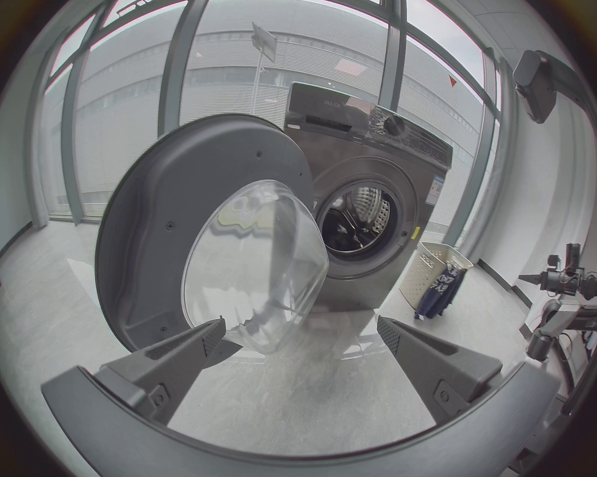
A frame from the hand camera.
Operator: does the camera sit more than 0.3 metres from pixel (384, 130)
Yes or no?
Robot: yes
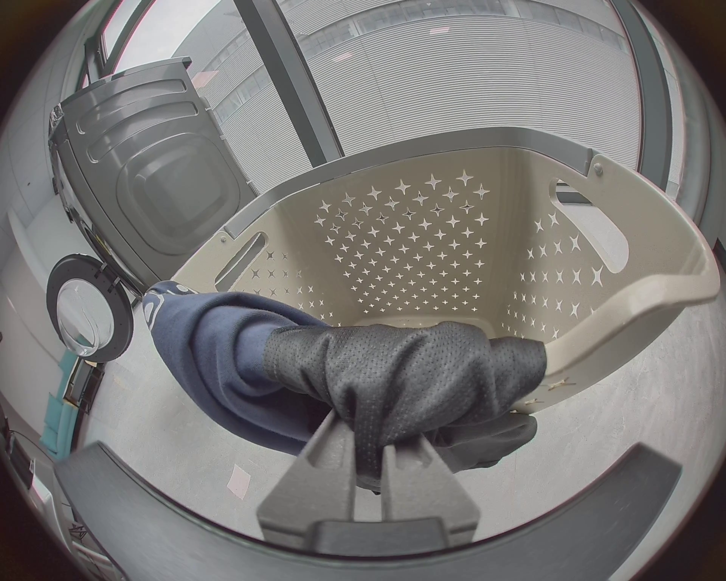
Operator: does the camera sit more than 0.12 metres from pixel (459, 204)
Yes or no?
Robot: yes
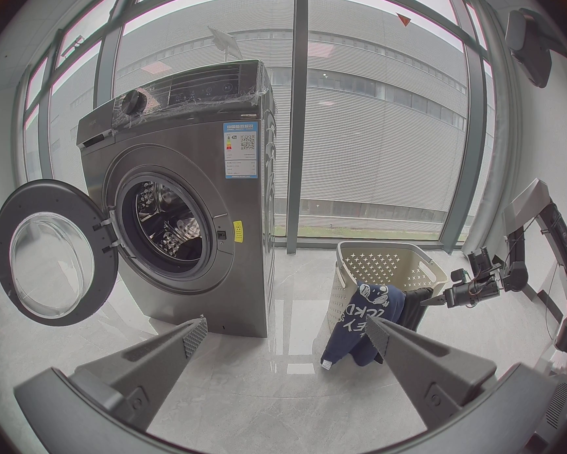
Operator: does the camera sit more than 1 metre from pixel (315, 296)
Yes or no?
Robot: no
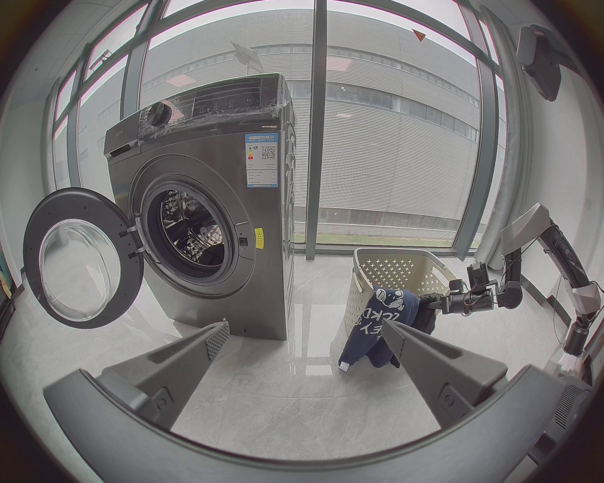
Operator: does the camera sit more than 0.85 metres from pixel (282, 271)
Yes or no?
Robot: no
